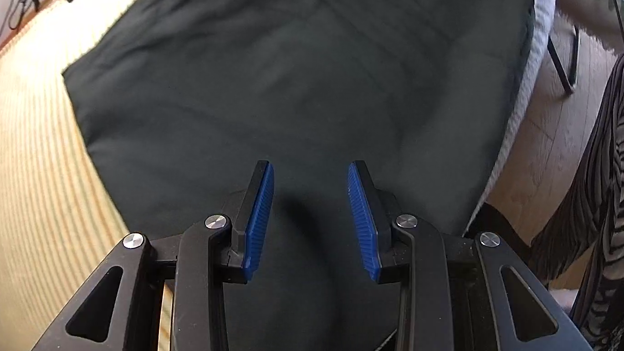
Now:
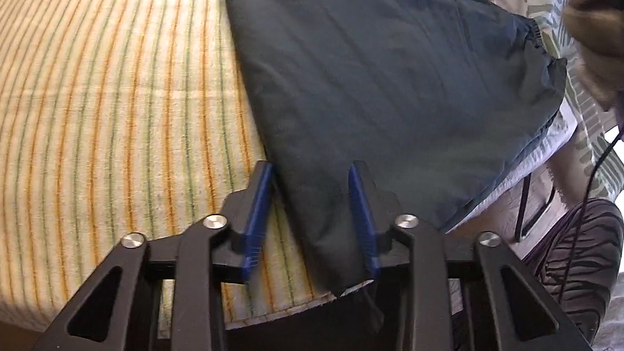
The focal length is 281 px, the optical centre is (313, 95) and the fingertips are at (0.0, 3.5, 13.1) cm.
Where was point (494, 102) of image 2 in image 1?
[446, 33]
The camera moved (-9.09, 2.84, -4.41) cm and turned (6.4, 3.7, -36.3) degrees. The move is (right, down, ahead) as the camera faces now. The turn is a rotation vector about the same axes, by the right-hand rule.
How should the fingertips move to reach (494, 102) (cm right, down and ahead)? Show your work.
In image 1: (446, 33)
Lens distortion: too large to triangulate
Depth by eye ≈ 21.1 cm
Right of the camera ≈ 15.9 cm
Down from the camera ≈ 0.7 cm
Offset = (right, down, depth) - fingertips = (15.9, 0.7, 21.1) - (0.0, 3.5, 13.1) = (15.9, -2.8, 8.0) cm
Between the fingers? no
